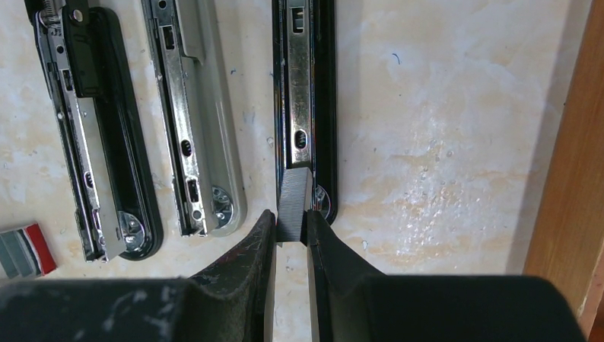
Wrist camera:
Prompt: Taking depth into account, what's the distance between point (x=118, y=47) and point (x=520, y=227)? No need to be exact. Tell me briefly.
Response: 25 cm

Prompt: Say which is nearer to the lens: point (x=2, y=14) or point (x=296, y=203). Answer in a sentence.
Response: Pretty sure it's point (x=296, y=203).

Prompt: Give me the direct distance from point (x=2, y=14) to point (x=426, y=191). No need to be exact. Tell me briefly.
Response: approx 28 cm

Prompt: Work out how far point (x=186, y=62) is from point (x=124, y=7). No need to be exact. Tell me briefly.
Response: 6 cm or so.

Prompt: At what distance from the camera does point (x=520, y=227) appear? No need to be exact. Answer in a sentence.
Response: It's roughly 18 cm from the lens.

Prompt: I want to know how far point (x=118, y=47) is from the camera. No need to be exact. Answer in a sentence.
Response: It's about 19 cm away.

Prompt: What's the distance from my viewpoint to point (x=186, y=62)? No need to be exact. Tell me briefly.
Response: Looks like 17 cm.

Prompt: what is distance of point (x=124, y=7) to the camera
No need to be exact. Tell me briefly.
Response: About 19 cm.

